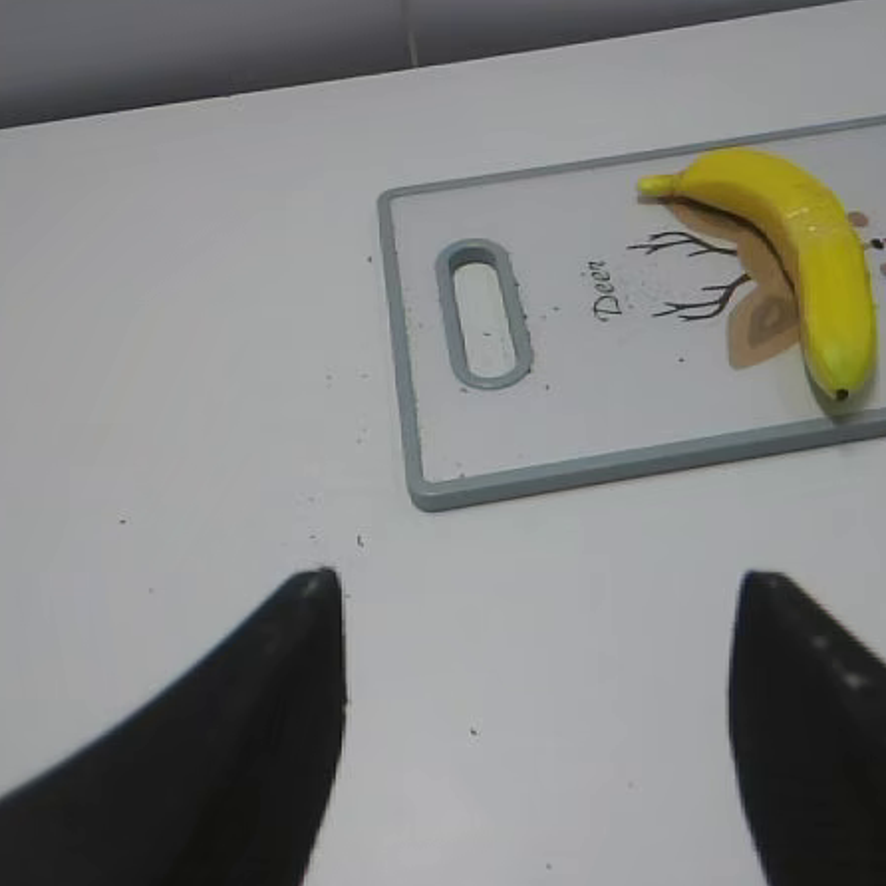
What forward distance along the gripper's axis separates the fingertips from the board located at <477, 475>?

287 mm

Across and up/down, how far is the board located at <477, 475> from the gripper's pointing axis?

left: 23 mm, down: 116 mm

